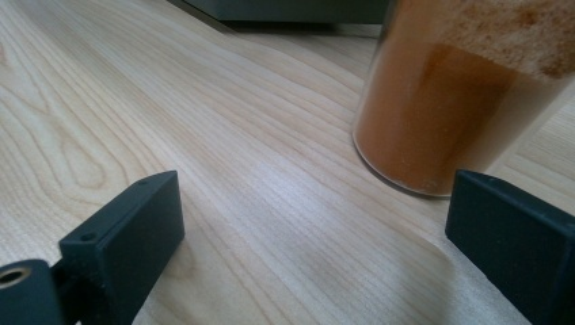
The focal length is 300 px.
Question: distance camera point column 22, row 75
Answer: The scene depth at point column 22, row 75 is 15.4 cm.

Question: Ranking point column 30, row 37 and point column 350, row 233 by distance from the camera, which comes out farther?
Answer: Comparing point column 350, row 233 and point column 30, row 37, the more distant object is point column 30, row 37.

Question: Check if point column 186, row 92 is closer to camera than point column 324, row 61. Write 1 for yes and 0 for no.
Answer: 1

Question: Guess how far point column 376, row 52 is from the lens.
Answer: The z-distance from the camera to point column 376, row 52 is 11.1 cm.

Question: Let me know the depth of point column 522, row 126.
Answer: The distance from the camera to point column 522, row 126 is 9.3 cm.

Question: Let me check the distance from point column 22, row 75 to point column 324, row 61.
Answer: A straight line from point column 22, row 75 to point column 324, row 61 would be 16.7 cm long.

